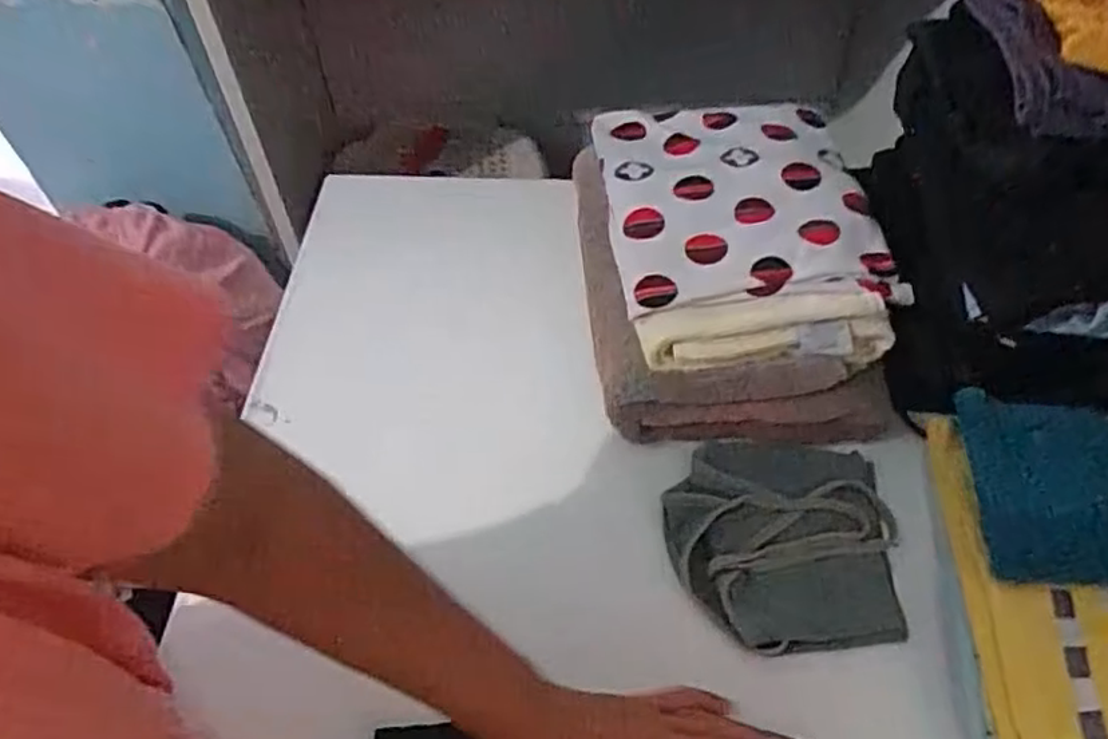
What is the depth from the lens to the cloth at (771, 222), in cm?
68.1
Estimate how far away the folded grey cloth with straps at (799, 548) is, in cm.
61.2
